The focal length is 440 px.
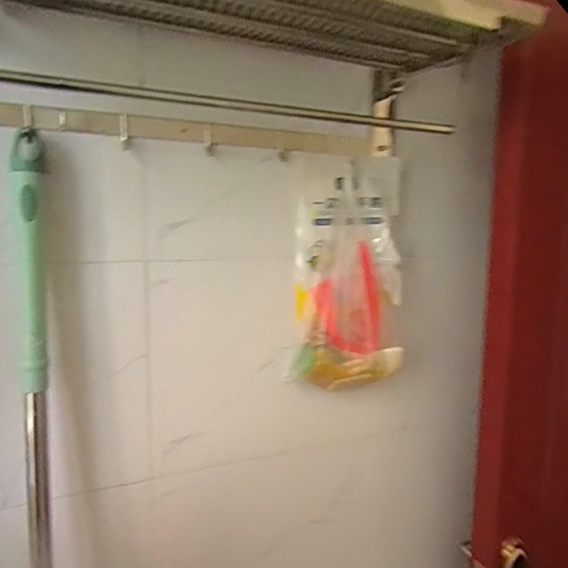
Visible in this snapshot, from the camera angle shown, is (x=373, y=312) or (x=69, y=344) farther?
(x=373, y=312)

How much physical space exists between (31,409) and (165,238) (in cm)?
25.1

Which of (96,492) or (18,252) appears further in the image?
(96,492)

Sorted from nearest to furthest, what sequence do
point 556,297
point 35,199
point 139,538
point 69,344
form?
1. point 35,199
2. point 69,344
3. point 139,538
4. point 556,297

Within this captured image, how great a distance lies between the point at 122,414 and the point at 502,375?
1.814ft

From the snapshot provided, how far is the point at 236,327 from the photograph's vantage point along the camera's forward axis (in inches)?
24.63

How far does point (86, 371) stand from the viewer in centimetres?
55.4

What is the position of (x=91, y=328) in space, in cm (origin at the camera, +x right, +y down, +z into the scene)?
(-24.4, 5.6, 55.2)

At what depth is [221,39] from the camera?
0.536 m

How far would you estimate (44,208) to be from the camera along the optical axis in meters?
0.477

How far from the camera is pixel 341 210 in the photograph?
25.49 inches

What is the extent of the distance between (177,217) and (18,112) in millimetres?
206

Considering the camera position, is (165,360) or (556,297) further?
(556,297)

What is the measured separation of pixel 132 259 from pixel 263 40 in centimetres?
31.9

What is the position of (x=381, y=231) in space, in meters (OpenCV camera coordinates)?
(0.147, -0.079, 0.661)

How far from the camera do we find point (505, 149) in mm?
630

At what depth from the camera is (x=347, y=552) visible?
73.7 cm

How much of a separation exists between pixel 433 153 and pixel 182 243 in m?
0.446

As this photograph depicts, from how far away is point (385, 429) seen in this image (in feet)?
2.419

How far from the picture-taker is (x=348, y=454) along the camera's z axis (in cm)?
71.2

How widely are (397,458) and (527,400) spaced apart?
0.228 metres

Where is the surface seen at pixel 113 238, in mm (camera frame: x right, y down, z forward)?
(-207, -55, 530)

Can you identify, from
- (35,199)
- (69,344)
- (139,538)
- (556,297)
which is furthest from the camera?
(556,297)
